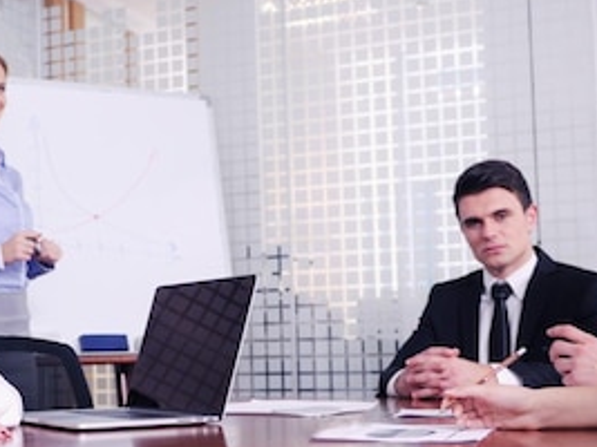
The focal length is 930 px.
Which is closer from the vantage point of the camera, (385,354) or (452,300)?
(452,300)

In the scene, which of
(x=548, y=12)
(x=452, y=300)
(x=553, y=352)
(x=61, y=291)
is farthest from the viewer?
(x=548, y=12)

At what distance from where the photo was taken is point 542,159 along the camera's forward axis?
4614 mm

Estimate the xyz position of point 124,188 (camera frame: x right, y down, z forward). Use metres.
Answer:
(-0.77, -0.15, 4.10)

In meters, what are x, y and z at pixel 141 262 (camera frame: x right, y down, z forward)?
(-0.68, 0.17, 4.03)

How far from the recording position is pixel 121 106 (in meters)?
4.21

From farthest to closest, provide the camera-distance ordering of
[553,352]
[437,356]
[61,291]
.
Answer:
[61,291], [437,356], [553,352]

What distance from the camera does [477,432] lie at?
1.29 meters

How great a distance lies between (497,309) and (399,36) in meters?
2.33

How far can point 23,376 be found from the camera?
7.35 feet

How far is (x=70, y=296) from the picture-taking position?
3822mm

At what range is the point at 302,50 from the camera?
504cm

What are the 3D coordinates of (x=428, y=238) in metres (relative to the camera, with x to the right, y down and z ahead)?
(0.64, 0.08, 4.75)

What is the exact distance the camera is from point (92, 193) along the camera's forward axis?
13.2 ft

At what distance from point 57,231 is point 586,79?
8.35ft

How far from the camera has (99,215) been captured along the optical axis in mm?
3999

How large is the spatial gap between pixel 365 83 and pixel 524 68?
770mm

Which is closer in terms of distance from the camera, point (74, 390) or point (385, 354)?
point (74, 390)

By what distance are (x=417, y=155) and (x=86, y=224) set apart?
1.75 metres

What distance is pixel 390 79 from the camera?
16.0 ft

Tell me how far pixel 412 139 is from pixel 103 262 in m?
1.75

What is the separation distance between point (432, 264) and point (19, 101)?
2.13m

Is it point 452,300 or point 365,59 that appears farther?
point 365,59
